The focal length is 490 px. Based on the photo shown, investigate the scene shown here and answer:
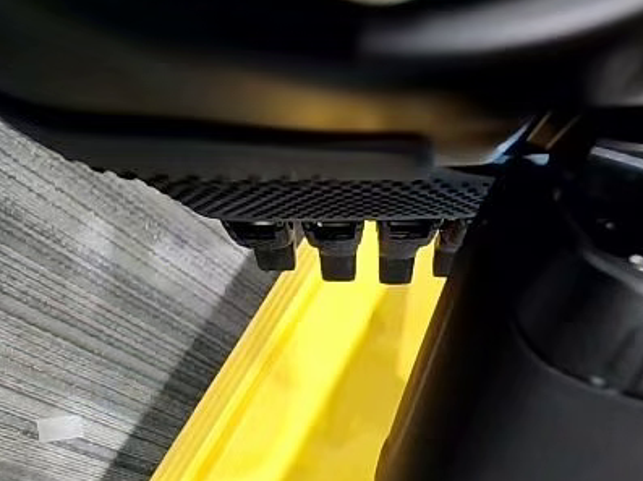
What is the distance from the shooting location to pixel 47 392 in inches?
21.06

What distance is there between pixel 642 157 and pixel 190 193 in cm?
6.3

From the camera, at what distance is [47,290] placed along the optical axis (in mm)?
538

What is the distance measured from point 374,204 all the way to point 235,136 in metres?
0.034

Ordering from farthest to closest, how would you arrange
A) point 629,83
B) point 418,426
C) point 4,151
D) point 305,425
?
point 4,151 > point 305,425 > point 418,426 > point 629,83

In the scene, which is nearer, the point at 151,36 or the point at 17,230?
the point at 151,36

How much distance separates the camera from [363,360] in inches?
19.31

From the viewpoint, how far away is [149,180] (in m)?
0.073

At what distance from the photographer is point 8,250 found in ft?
1.708

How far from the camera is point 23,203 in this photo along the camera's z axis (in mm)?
529

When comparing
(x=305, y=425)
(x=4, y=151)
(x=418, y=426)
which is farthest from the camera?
(x=4, y=151)

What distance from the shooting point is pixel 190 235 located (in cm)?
62.1

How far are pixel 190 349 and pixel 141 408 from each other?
89 mm

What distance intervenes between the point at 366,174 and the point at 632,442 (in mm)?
47

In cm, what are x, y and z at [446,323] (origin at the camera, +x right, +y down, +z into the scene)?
(1.7, 1.1, 6.6)

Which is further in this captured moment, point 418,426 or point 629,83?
point 418,426

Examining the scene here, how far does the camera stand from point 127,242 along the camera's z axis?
580 millimetres

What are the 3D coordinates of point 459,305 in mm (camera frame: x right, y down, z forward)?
(19, 9, 64)

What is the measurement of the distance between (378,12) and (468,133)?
1.7cm

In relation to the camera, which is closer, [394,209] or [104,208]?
[394,209]

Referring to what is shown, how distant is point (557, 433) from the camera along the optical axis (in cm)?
5.5

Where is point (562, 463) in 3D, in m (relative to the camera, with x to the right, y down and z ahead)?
(0.031, 0.028, 0.056)

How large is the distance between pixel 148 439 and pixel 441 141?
2.090ft
